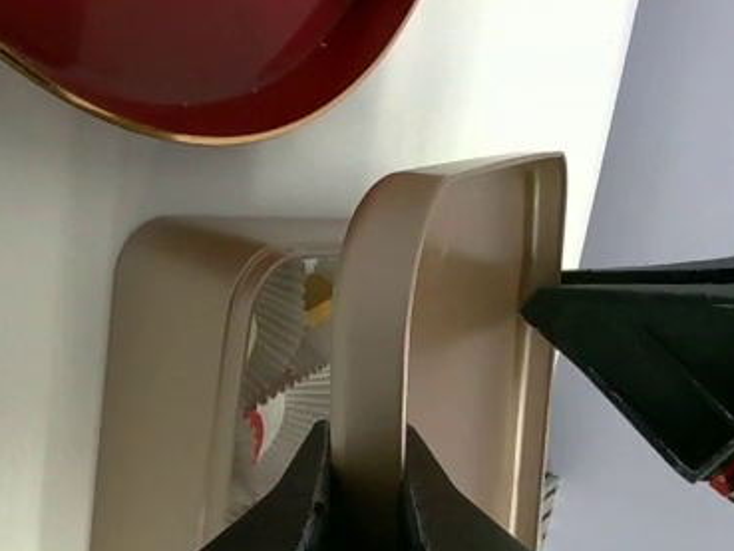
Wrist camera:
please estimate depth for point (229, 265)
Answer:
Approximately 0.252 m.
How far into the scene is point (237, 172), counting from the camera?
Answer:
Approximately 0.314 m.
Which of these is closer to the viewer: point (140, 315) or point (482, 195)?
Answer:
Point (482, 195).
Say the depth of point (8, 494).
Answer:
Approximately 0.251 m.
